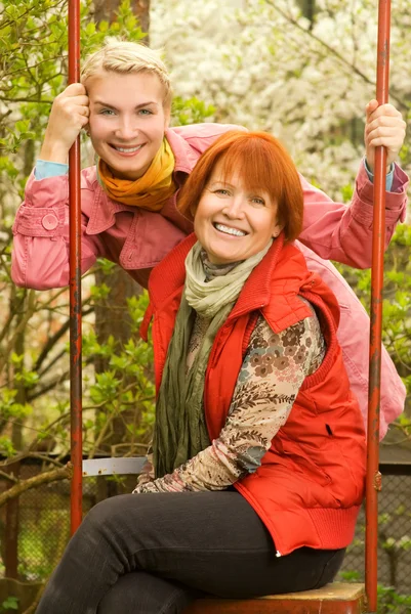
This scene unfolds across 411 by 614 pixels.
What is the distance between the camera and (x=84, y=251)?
527 centimetres

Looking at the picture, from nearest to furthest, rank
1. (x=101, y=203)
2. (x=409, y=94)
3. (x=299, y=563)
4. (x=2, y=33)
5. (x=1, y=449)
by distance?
(x=299, y=563) → (x=101, y=203) → (x=2, y=33) → (x=1, y=449) → (x=409, y=94)

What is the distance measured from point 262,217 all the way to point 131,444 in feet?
12.5

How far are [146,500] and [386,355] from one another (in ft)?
4.51

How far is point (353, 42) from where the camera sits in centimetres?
1377

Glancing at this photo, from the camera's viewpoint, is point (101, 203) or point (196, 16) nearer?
point (101, 203)

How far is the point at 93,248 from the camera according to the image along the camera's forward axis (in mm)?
5401

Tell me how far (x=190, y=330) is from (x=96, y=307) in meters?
4.79

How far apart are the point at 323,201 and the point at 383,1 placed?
0.79 meters

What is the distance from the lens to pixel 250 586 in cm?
433

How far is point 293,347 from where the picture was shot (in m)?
4.42

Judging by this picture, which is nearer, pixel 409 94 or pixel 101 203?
pixel 101 203

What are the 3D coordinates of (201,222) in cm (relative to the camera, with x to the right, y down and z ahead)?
(-1, -22, 477)

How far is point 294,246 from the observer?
498 cm

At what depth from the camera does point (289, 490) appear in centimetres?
436

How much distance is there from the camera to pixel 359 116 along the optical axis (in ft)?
45.1

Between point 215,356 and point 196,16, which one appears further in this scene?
point 196,16

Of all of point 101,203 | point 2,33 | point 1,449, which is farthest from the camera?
point 1,449

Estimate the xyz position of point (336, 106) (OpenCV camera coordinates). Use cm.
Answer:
(98, -150, 1373)

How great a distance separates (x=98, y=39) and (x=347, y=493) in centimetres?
287

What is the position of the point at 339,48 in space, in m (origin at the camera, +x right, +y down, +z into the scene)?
(1.01, -1.94, 13.82)

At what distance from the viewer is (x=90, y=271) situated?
898 centimetres

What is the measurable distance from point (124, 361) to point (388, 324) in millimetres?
1212
